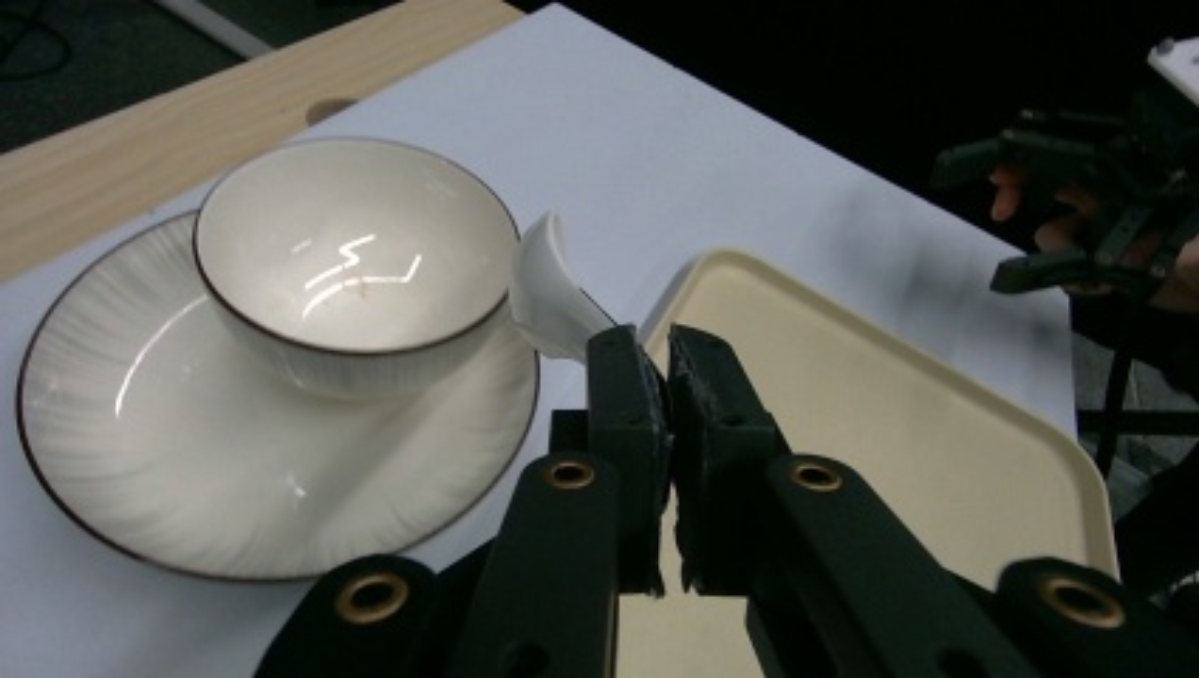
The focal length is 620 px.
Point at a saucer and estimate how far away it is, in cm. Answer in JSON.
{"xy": [244, 478], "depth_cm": 22.8}
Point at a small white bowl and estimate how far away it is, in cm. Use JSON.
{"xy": [354, 241], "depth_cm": 27.0}
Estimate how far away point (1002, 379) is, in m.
0.407
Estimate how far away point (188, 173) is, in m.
0.346
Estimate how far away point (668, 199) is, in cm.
42.9
